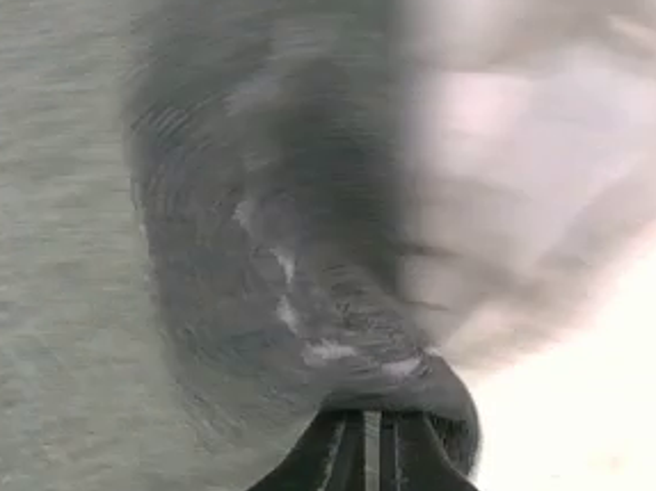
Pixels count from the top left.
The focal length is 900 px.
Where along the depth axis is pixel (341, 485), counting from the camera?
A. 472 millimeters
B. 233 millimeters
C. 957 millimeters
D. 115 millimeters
D
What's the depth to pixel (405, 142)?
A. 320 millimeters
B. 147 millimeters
B
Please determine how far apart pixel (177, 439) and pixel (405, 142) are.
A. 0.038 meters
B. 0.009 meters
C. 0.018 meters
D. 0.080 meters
D
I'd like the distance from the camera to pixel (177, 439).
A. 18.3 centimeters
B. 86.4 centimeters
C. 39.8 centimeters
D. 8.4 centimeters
A
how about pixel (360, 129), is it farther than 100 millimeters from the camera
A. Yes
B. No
A
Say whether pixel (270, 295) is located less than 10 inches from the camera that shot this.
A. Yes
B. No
A
